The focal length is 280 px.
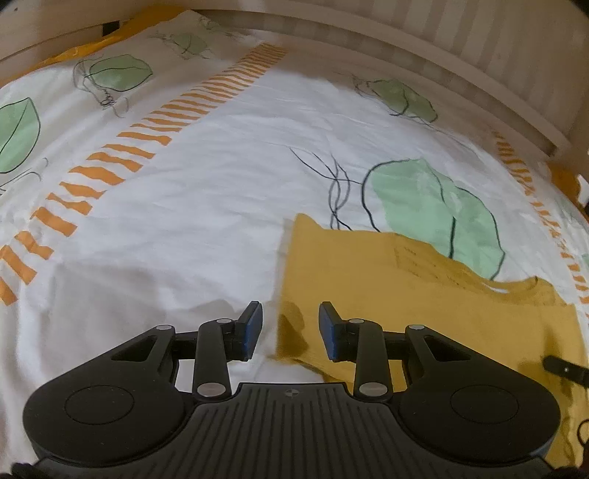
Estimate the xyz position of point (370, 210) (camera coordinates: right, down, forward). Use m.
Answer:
(0.100, -0.046, 0.333)

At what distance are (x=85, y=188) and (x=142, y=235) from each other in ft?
0.39

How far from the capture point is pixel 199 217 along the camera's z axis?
0.26 metres

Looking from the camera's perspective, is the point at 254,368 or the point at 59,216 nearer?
the point at 254,368

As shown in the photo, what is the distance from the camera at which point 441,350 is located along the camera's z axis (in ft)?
0.27

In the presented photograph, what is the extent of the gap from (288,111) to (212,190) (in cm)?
27.9

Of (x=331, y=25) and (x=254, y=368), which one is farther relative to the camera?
(x=331, y=25)

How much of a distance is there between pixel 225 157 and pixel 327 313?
10.85 inches

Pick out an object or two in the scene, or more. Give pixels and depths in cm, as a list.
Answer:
- bedspread [221, 184]: 29.8 cm
- pale wooden rail [405, 48]: 74.1 cm

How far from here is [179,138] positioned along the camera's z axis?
342 mm

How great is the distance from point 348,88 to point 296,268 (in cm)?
62.4

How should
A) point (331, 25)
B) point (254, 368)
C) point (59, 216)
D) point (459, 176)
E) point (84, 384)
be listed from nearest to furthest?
point (84, 384) → point (254, 368) → point (59, 216) → point (459, 176) → point (331, 25)

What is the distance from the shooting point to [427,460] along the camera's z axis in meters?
0.04

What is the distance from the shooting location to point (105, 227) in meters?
0.22

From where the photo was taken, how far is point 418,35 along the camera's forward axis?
28.08 inches

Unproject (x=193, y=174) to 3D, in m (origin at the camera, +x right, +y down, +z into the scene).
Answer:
(-0.113, -0.086, 0.299)

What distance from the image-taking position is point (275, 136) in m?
0.40

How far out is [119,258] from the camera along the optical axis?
20.3 centimetres
